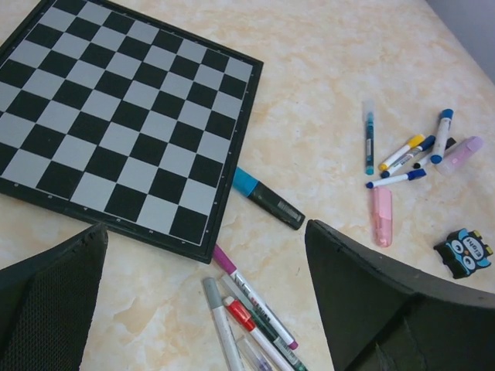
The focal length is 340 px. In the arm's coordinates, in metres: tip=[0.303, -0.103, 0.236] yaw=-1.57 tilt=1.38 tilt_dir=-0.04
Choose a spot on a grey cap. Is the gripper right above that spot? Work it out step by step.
Grey cap: pixel (210, 287)
Where the gripper would land: (161, 308)
Gap right in the image ≈ 0.049 m
Gap up in the image ≈ 0.022 m
Image right, in the arm's axes = (cos(yaw), sin(yaw)) = (cos(-1.57), sin(-1.57)) = (0.001, -1.000)
Image up, in the arm's axes = (-sin(yaw), cos(yaw)) = (1.000, 0.001)
Move = gap right × image right + gap up × image up = 0.049 × (0.001, -1.000) + 0.022 × (1.000, 0.001) = (0.022, -0.049) m
New position = tip + move = (0.303, -0.103) + (0.022, -0.049) = (0.325, -0.152) m
Length of the move = √(0.022² + (-0.049)²) = 0.054 m
Lined up (within 0.02 m)? 0.054 ≥ 0.02, so no
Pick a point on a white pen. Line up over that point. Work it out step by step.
White pen: pixel (228, 340)
Where the gripper would land: (161, 308)
Gap right in the image ≈ 0.068 m
Gap up in the image ≈ -0.028 m
Image right, in the arm's axes = (cos(yaw), sin(yaw)) = (cos(-1.57), sin(-1.57)) = (0.001, -1.000)
Image up, in the arm's axes = (-sin(yaw), cos(yaw)) = (1.000, 0.001)
Move = gap right × image right + gap up × image up = 0.068 × (0.001, -1.000) + (-0.028) × (1.000, 0.001) = (-0.028, -0.068) m
New position = tip + move = (0.303, -0.103) + (-0.028, -0.068) = (0.275, -0.171) m
Length of the move = √((-0.028)² + (-0.068)²) = 0.074 m
Lined up to begin with (within 0.02 m)? 0.074 ≥ 0.02, so no
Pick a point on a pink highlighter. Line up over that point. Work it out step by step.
Pink highlighter: pixel (381, 193)
Where the gripper would land: (161, 308)
Gap right in the image ≈ 0.286 m
Gap up in the image ≈ 0.157 m
Image right, in the arm's axes = (cos(yaw), sin(yaw)) = (cos(-1.57), sin(-1.57)) = (0.001, -1.000)
Image up, in the arm's axes = (-sin(yaw), cos(yaw)) = (1.000, 0.001)
Move = gap right × image right + gap up × image up = 0.286 × (0.001, -1.000) + 0.157 × (1.000, 0.001) = (0.157, -0.286) m
New position = tip + move = (0.303, -0.103) + (0.157, -0.286) = (0.460, -0.389) m
Length of the move = √(0.157² + (-0.286)²) = 0.326 m
Lined up to begin with (within 0.02 m)? 0.326 ≥ 0.02, so no
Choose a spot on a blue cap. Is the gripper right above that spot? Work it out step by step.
Blue cap: pixel (244, 183)
Where the gripper would land: (161, 308)
Gap right in the image ≈ 0.088 m
Gap up in the image ≈ 0.145 m
Image right, in the arm's axes = (cos(yaw), sin(yaw)) = (cos(-1.57), sin(-1.57)) = (0.001, -1.000)
Image up, in the arm's axes = (-sin(yaw), cos(yaw)) = (1.000, 0.001)
Move = gap right × image right + gap up × image up = 0.088 × (0.001, -1.000) + 0.145 × (1.000, 0.001) = (0.145, -0.088) m
New position = tip + move = (0.303, -0.103) + (0.145, -0.088) = (0.448, -0.191) m
Length of the move = √(0.145² + (-0.088)²) = 0.170 m
Lined up (within 0.02 m)? 0.170 ≥ 0.02, so no
